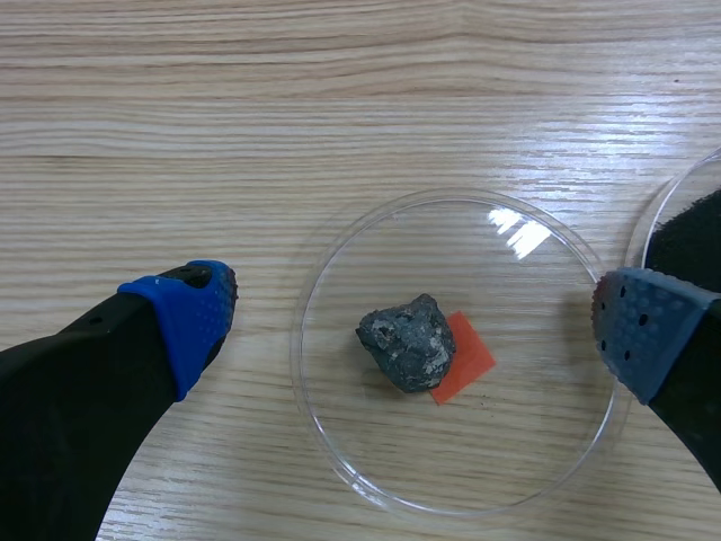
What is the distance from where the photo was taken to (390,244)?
5.26 inches

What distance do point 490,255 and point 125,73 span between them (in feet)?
0.448

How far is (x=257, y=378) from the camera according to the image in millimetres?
134

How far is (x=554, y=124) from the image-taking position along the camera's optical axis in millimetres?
133

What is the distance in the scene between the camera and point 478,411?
125 millimetres

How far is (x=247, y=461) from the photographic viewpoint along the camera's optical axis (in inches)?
5.19

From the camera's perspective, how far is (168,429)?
0.136m

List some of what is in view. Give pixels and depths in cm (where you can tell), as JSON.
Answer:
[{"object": "clear petri dish", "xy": [338, 283]}, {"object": "dark grey rock", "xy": [408, 342], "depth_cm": 11.6}]

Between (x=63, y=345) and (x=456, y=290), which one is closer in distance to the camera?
(x=63, y=345)

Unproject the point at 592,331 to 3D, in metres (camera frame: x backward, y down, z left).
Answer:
(-0.126, 0.015, -0.065)

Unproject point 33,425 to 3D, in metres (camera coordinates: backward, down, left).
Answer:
(-0.061, 0.021, 0.046)

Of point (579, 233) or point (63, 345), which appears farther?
point (579, 233)

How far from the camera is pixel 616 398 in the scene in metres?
0.123

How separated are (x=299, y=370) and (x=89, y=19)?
0.144 meters

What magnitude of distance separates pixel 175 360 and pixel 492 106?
113mm

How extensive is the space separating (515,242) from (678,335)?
0.188 feet

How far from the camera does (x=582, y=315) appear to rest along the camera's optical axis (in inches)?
5.03

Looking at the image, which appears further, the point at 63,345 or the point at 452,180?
the point at 452,180
